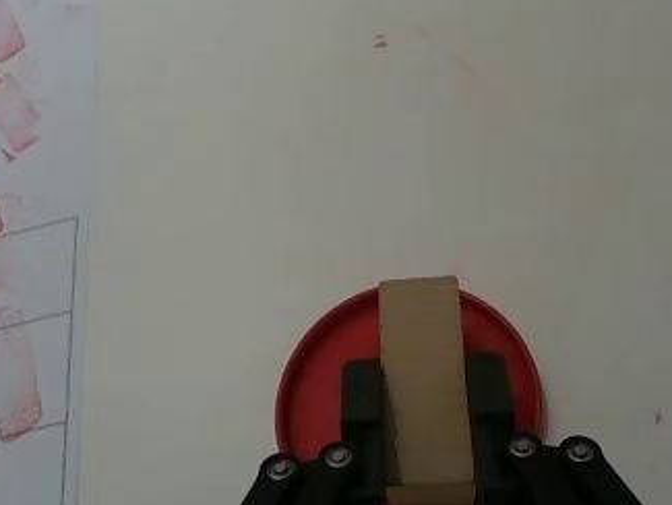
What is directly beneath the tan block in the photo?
A round red object.
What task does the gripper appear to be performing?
Holding a block over a red dish, possibly for stamping.
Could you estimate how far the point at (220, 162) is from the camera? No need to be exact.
Relative to the camera, the point at (220, 162) sits at a depth of 0.26 m.
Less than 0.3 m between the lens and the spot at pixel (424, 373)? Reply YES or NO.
YES
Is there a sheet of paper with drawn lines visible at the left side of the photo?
Yes, a sheet of paper with drawn lines is visible at the left side.
